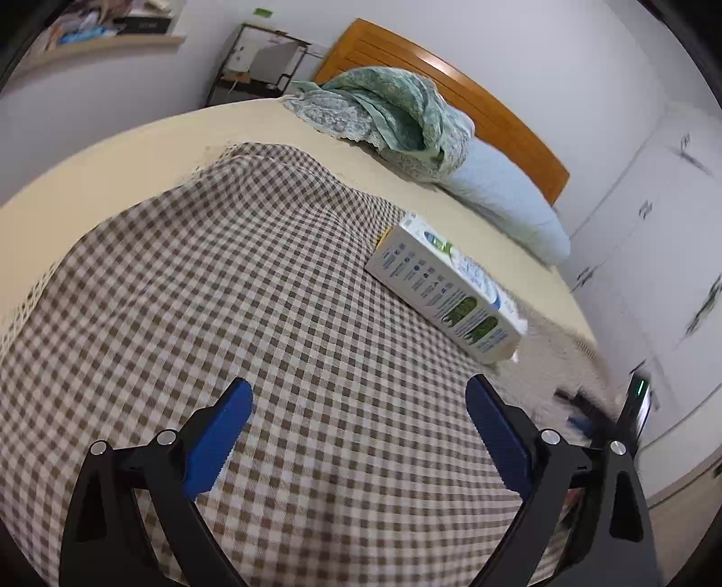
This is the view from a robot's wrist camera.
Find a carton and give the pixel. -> column 445, row 289
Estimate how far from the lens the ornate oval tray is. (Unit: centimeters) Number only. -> Not in frame.
